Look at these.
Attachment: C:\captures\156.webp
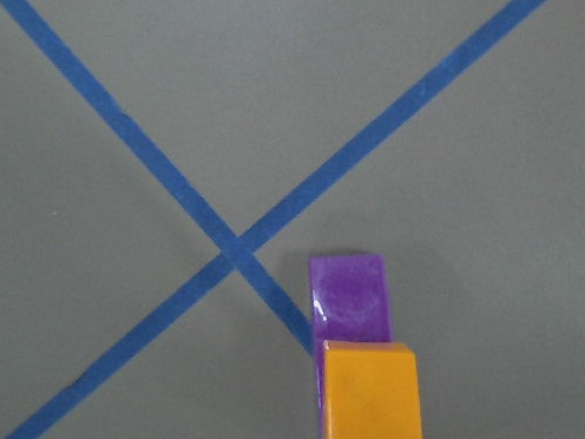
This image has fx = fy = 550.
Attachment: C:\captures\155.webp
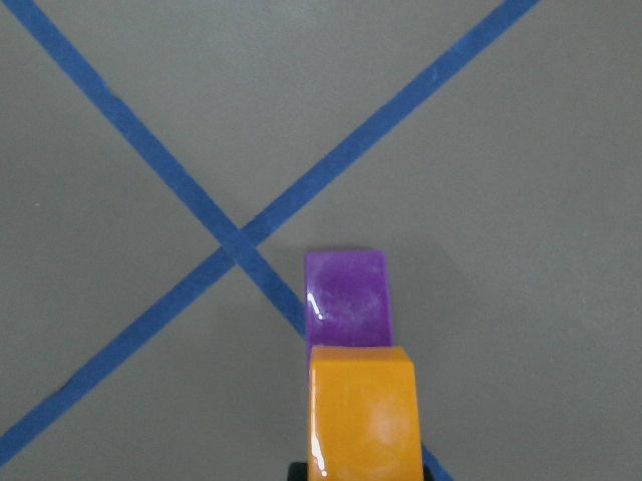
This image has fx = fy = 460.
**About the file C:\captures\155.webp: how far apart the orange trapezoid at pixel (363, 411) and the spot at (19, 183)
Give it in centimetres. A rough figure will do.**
17 centimeters

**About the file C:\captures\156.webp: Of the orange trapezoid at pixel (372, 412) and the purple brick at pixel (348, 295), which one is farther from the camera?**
the purple brick

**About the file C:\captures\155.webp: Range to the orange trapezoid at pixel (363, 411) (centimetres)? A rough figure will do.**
13 centimeters

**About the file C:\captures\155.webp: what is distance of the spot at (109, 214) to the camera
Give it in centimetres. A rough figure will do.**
19 centimeters

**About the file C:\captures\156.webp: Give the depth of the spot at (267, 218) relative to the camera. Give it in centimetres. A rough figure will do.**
24 centimeters

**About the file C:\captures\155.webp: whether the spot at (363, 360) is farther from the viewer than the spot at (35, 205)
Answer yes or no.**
no

